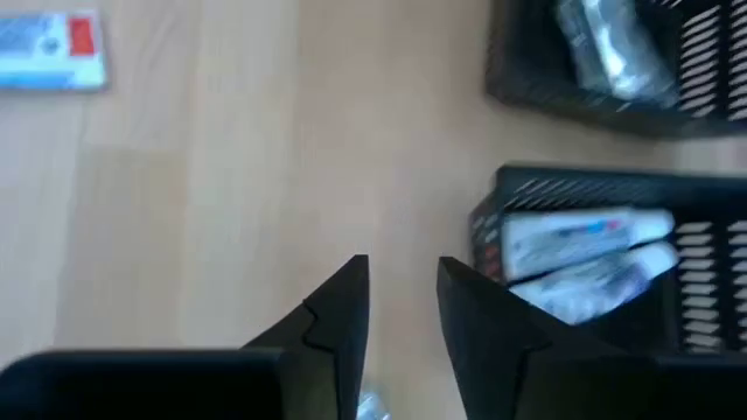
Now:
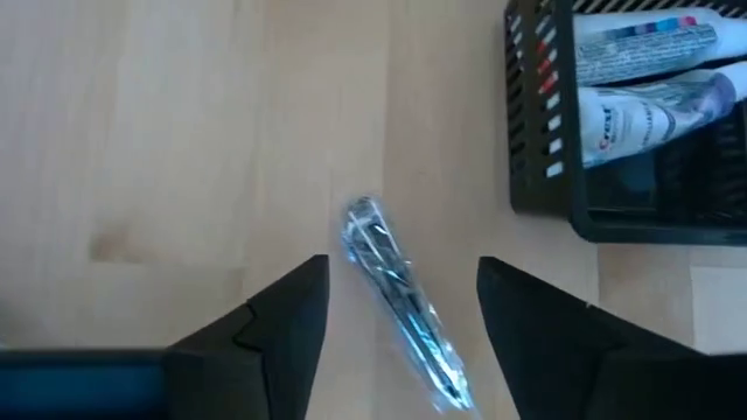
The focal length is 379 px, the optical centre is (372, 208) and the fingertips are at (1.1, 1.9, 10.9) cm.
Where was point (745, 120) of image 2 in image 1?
[663, 296]
